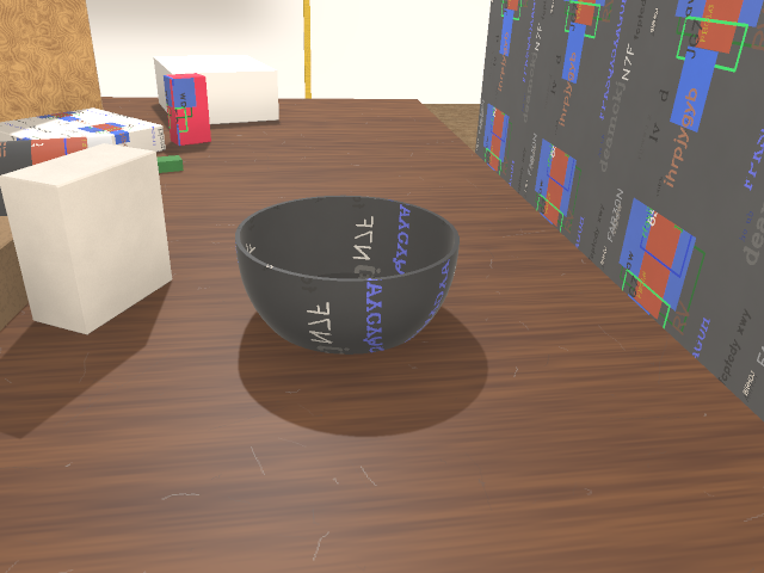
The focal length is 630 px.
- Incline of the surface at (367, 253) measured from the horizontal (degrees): 66 deg
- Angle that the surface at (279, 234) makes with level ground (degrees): 82 deg
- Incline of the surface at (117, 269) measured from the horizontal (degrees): 90 deg
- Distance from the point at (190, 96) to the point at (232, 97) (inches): 4.0 inches
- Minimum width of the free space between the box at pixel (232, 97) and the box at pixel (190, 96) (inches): 2.2 inches
